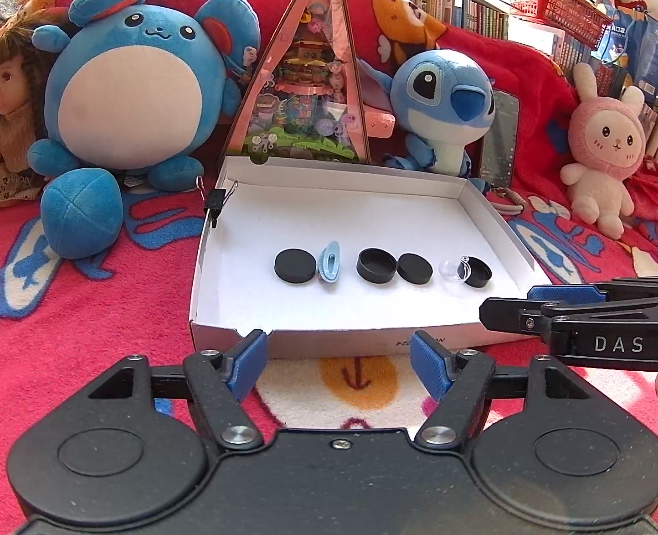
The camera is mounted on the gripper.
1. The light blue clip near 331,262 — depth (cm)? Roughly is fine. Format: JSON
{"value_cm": 28}
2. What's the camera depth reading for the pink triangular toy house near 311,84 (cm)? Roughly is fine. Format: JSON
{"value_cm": 33}
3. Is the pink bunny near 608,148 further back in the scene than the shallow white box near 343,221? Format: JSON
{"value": true}
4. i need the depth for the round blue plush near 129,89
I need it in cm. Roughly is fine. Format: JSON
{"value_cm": 23}
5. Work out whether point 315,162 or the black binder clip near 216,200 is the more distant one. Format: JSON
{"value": "point 315,162"}
